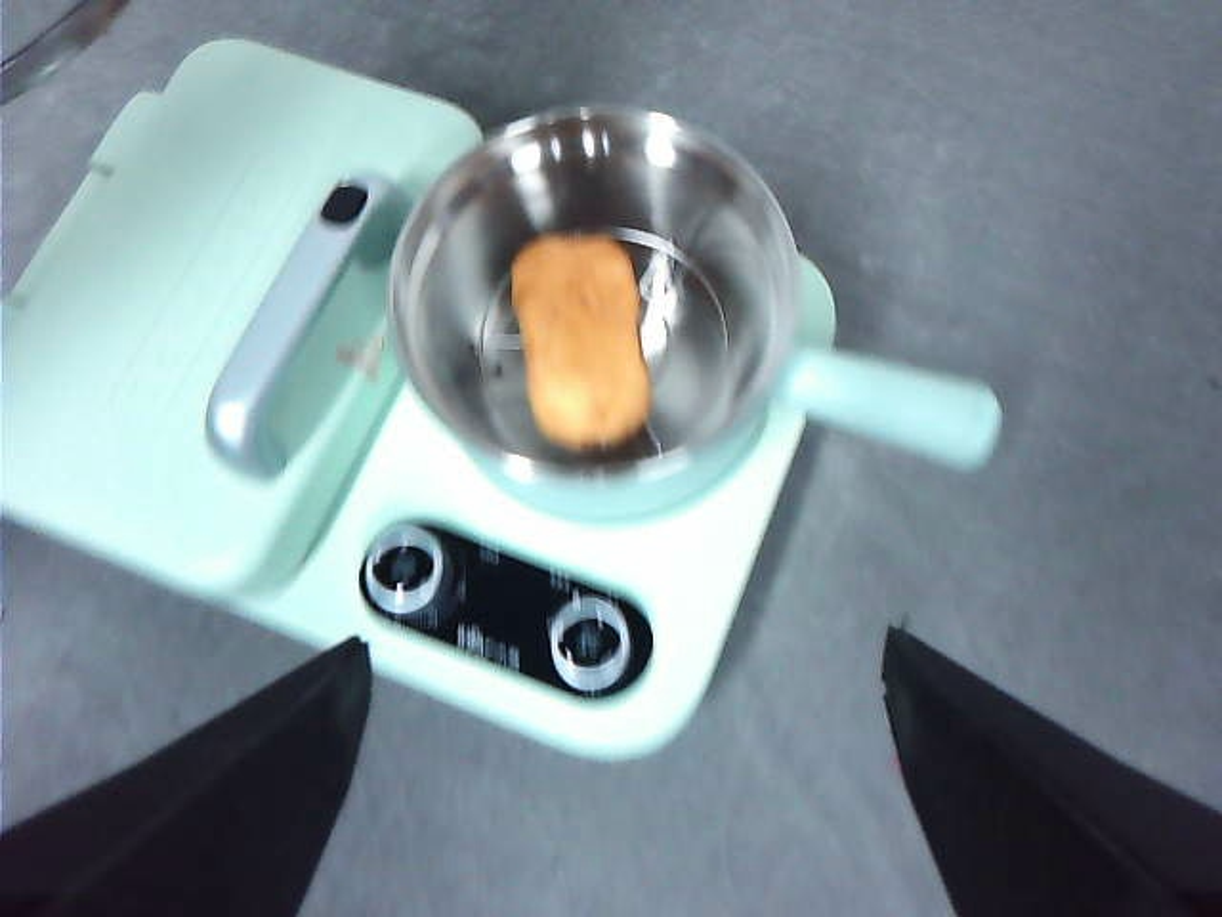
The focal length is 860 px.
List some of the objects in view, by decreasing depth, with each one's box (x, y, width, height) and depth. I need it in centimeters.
silver pot: [390, 107, 611, 411], 35.7 cm
mint green electric cooker: [2, 42, 997, 716], 33.6 cm

